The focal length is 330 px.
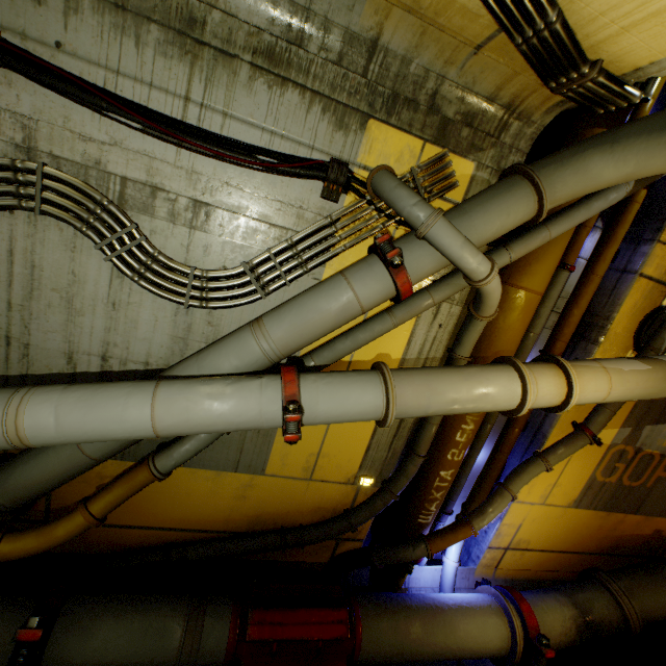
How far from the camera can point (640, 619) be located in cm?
518

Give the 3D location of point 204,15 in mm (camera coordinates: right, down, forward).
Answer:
(-1108, -2741, 2871)

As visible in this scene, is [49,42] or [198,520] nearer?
[49,42]

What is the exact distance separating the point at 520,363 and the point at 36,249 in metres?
4.90

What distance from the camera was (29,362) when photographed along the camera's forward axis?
3.52m

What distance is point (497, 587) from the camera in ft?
18.0

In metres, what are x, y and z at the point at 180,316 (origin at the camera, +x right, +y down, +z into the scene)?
(-1.68, -0.18, 3.66)

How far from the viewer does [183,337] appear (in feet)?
12.3

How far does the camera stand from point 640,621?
5.18 metres

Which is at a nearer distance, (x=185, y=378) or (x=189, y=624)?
(x=185, y=378)

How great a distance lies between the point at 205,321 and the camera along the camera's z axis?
12.2 ft

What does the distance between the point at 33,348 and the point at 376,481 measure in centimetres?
455

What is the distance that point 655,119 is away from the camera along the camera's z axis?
2721 mm

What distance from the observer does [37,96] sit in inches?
112

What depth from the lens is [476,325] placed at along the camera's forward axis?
3967mm

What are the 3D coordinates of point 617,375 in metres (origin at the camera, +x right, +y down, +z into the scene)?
(3.07, 0.45, 3.59)

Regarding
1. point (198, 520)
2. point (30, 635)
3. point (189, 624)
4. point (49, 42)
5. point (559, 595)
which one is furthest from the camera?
point (559, 595)

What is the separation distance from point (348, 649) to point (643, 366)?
4.85 meters

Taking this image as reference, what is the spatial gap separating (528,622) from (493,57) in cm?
719

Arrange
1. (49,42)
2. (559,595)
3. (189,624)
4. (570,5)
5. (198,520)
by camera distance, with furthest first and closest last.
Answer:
(559,595)
(198,520)
(189,624)
(49,42)
(570,5)

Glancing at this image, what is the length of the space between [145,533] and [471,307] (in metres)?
5.17

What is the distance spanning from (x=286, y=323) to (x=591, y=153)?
3189 mm

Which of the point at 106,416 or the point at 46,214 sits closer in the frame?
the point at 106,416
